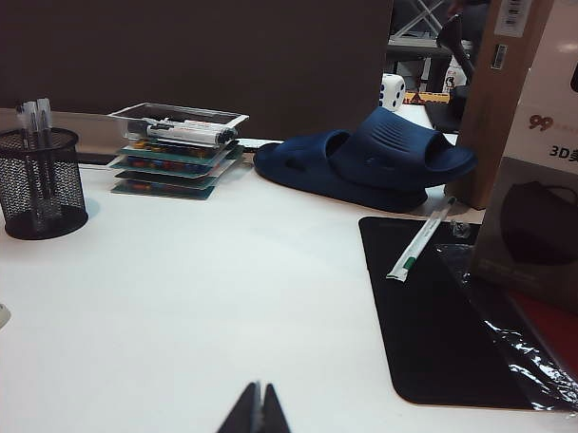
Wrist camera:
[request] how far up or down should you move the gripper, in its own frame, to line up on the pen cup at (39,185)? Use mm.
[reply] The gripper should go 114 millimetres down.
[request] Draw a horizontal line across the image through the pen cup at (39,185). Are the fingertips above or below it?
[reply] The fingertips appear below the pen cup at (39,185) in the image.
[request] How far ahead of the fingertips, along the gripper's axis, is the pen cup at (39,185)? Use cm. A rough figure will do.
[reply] That'd be 33 centimetres.
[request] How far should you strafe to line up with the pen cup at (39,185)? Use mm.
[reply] My estimate is 265 millimetres to the left.
